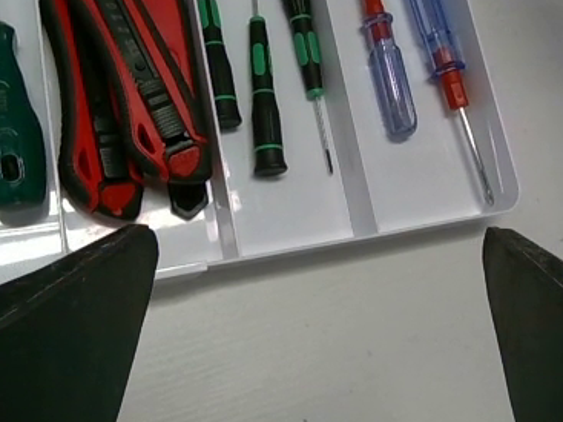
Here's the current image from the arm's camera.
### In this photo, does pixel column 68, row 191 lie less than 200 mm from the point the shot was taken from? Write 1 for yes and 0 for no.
0

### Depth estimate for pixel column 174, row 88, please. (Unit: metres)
~0.310 m

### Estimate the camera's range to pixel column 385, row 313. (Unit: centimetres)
~36.2 cm

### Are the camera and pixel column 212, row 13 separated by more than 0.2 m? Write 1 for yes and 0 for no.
1

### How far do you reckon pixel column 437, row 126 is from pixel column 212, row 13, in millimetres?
~164 mm

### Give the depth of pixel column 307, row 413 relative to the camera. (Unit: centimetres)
~33.7 cm

